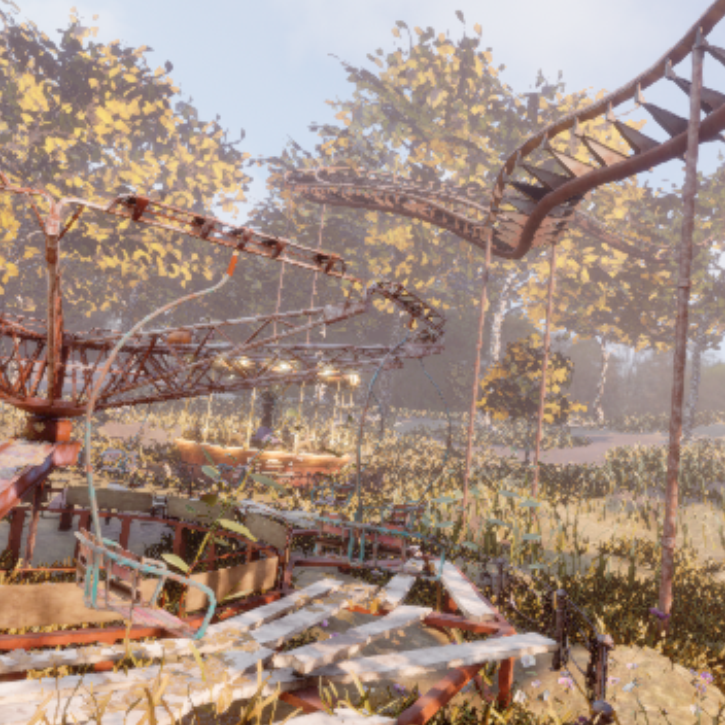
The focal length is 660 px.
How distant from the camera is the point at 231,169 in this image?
77.4m

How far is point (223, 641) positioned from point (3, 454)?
4.01 m

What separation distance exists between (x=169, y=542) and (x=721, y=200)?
4335 cm

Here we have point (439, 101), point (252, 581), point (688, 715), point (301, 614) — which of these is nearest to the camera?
point (301, 614)

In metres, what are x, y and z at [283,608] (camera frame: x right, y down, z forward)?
(-0.80, 2.53, 6.84)

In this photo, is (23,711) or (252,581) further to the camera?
(252,581)

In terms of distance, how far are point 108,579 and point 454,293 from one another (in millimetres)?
69555

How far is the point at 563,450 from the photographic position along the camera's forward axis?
4505cm

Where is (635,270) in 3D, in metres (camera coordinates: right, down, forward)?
(20.86, -7.03, 49.48)

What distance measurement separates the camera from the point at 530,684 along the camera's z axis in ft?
27.9

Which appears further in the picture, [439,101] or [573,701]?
[439,101]

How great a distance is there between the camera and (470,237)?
2500 cm

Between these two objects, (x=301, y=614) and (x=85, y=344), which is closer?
(x=301, y=614)

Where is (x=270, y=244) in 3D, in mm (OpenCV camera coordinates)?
(-736, -969, 5384)

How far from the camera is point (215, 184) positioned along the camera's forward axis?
251ft

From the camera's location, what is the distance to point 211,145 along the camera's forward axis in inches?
2816

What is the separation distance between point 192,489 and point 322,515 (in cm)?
1797

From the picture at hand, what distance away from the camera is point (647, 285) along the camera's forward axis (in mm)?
45882

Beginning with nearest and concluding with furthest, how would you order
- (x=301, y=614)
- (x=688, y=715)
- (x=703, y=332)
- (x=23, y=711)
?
(x=23, y=711) < (x=301, y=614) < (x=688, y=715) < (x=703, y=332)

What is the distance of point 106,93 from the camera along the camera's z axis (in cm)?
5251

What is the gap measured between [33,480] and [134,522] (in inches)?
339

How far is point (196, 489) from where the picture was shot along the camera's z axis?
23455 millimetres

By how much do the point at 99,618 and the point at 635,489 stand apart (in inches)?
949
